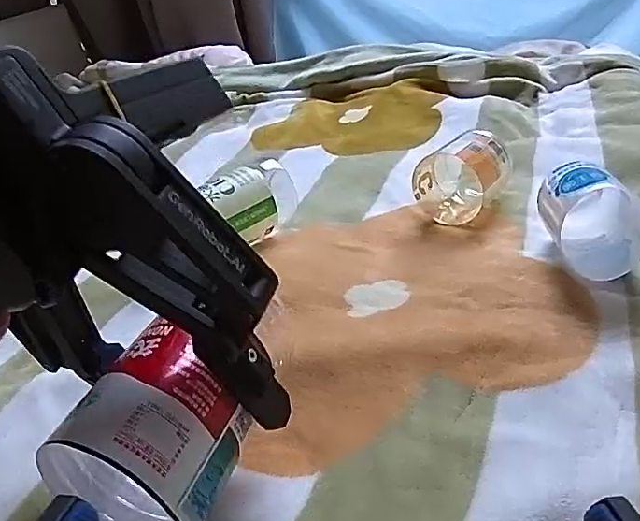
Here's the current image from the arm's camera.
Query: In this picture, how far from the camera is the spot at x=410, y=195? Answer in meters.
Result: approximately 0.490 m
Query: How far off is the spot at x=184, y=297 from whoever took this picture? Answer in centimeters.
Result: approximately 14.6 cm
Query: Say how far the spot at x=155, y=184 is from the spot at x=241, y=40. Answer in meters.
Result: approximately 1.123 m
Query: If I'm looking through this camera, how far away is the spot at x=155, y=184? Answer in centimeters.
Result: approximately 13.8 cm
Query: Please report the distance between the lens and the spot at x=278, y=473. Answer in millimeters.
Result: approximately 238 mm
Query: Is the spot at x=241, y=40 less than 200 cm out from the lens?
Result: yes
